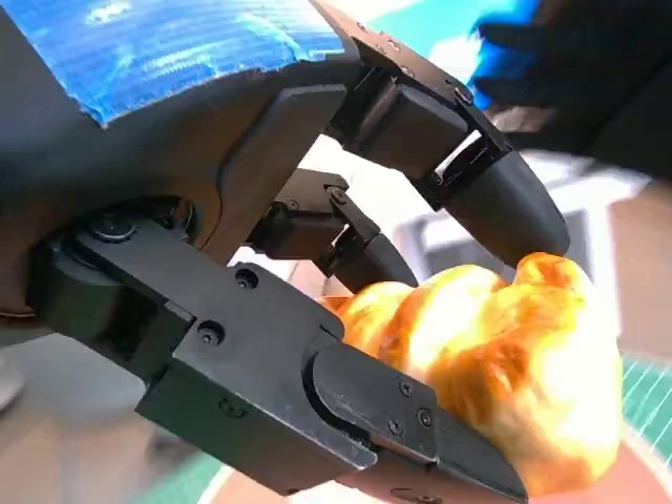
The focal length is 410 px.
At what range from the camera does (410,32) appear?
112.7 cm
